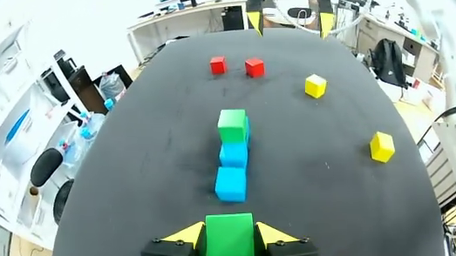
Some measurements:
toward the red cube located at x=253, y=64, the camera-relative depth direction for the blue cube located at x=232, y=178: farther
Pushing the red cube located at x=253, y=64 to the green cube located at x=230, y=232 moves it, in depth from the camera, closer
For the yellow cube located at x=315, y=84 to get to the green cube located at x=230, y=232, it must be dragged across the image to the left.
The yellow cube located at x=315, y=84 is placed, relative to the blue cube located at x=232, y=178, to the right in this shot.
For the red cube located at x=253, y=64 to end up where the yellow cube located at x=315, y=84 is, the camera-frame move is 105 millimetres to the right, 61 millimetres down and 62 millimetres back.
